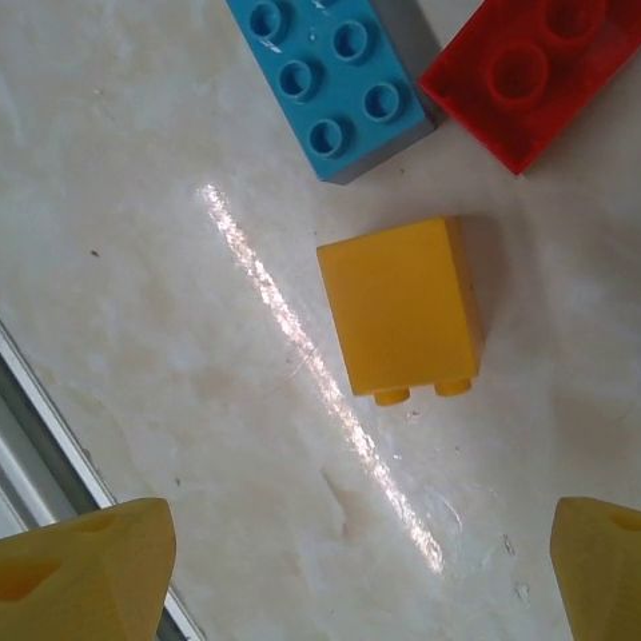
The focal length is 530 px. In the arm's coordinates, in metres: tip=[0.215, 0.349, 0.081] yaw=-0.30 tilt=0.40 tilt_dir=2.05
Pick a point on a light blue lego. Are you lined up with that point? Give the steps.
Light blue lego: pixel (354, 107)
Spot straight below the gripper: (427, 404)
Error right in the picture ≈ -0.016 m
Error up in the picture ≈ 0.082 m
Picture right, in the arm's axes = (cos(yaw), sin(yaw)) = (cos(-0.30), sin(-0.30)) = (0.955, -0.296)
Picture up, in the arm's axes = (-sin(yaw), cos(yaw)) = (0.296, 0.955)
Move = error right × picture right + error up × picture up = -0.016 × (0.955, -0.296) + 0.082 × (0.296, 0.955) = (0.009, 0.083) m
Goal = tip + move = (0.215, 0.349) + (0.009, 0.083) = (0.224, 0.432) m
Length of the move = √(0.009² + 0.083²) = 0.083 m
Lined up (within 0.02 m)? 0.083 ≥ 0.02, so no
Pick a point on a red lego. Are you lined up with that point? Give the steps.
Red lego: pixel (526, 63)
Spot straight below the gripper: (427, 404)
Error right in the picture ≈ 0.025 m
Error up in the picture ≈ 0.089 m
Picture right, in the arm's axes = (cos(yaw), sin(yaw)) = (cos(-0.30), sin(-0.30)) = (0.955, -0.296)
Picture up, in the arm's axes = (-sin(yaw), cos(yaw)) = (0.296, 0.955)
Move = error right × picture right + error up × picture up = 0.025 × (0.955, -0.296) + 0.089 × (0.296, 0.955) = (0.050, 0.078) m
Goal = tip + move = (0.215, 0.349) + (0.050, 0.078) = (0.265, 0.427) m
Length of the move = √(0.050² + 0.078²) = 0.093 m
Lined up (within 0.02 m)? 0.093 ≥ 0.02, so no
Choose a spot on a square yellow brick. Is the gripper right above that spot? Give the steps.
Square yellow brick: pixel (399, 283)
Spot straight below the gripper: (427, 404)
Error right in the picture ≈ -0.002 m
Error up in the picture ≈ 0.039 m
Picture right, in the arm's axes = (cos(yaw), sin(yaw)) = (cos(-0.30), sin(-0.30)) = (0.955, -0.296)
Picture up, in the arm's axes = (-sin(yaw), cos(yaw)) = (0.296, 0.955)
Move = error right × picture right + error up × picture up = -0.002 × (0.955, -0.296) + 0.039 × (0.296, 0.955) = (0.010, 0.038) m
Goal = tip + move = (0.215, 0.349) + (0.010, 0.038) = (0.225, 0.387) m
Length of the move = √(0.010² + 0.038²) = 0.039 m
Lined up (within 0.02 m)? 0.039 ≥ 0.02, so no
